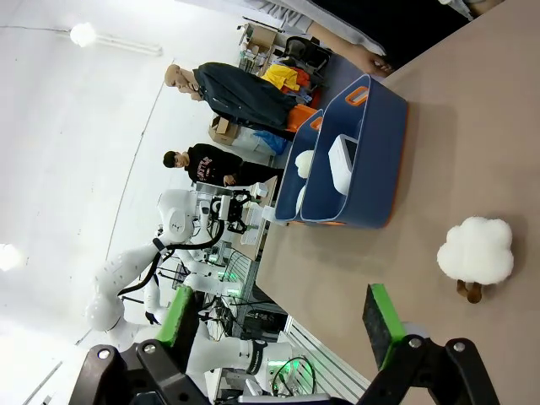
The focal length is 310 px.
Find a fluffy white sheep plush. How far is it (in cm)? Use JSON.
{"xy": [302, 160], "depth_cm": 72.6}
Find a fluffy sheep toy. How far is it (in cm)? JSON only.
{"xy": [475, 255], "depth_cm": 26.4}
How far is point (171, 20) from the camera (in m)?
3.471
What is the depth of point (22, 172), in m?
3.265
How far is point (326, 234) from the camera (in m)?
0.717
